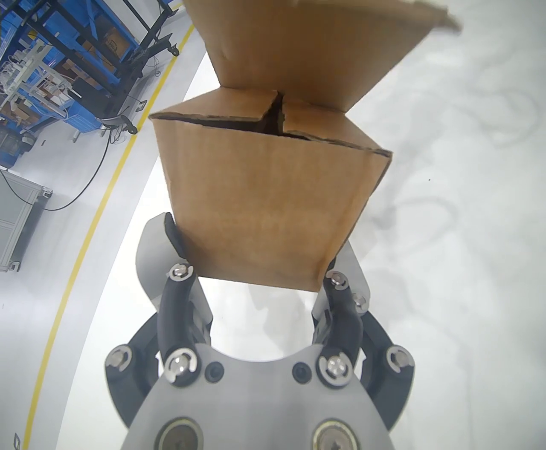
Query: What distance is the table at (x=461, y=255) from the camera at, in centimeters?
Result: about 15.1 cm
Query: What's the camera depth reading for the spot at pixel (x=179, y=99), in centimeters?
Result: about 166.3 cm
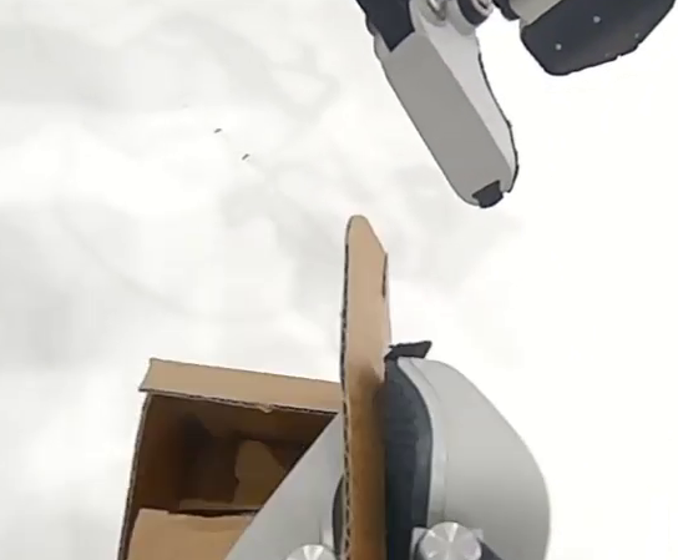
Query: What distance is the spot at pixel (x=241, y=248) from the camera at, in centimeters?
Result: about 32.3 cm
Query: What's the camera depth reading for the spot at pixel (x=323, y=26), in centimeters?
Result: about 41.0 cm
